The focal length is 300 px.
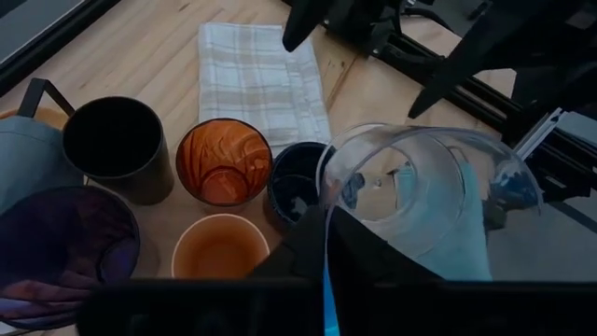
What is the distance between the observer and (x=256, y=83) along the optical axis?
1.581 feet

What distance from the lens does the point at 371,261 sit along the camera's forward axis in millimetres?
66

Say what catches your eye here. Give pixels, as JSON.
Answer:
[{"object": "clear glass", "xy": [424, 195]}]

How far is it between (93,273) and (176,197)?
0.378 feet

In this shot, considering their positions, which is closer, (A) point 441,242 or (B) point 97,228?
(A) point 441,242

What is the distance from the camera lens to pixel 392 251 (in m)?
0.070

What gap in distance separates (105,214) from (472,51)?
28.7 centimetres

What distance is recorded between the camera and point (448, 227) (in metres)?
0.114

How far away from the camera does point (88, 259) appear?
298 millimetres

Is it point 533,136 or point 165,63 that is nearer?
point 165,63

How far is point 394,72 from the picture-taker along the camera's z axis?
590 mm

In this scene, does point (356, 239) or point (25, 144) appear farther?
point (25, 144)

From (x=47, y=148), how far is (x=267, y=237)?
0.240 m

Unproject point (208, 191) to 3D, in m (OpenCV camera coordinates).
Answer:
(-0.117, 0.026, 0.385)

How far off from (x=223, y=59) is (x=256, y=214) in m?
0.259

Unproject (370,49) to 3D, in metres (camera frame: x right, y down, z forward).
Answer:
(0.133, -0.231, 0.570)

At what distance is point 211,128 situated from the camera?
301 mm

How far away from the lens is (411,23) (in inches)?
25.29
